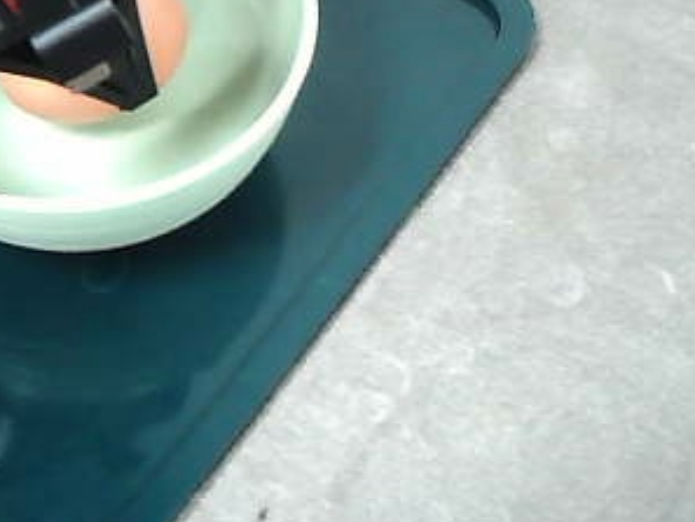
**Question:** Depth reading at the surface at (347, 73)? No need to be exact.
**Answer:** Approximately 0.36 m.

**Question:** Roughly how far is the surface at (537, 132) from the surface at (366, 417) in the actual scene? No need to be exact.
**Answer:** Approximately 0.12 m.

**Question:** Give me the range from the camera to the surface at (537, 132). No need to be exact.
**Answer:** Approximately 0.36 m.

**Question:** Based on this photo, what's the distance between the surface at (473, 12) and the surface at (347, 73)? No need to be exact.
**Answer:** Approximately 0.05 m.

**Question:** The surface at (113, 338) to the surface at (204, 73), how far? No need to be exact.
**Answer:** Approximately 0.09 m.

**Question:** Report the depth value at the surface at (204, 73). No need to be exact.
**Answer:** Approximately 0.32 m.

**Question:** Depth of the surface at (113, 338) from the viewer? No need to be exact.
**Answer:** Approximately 0.30 m.

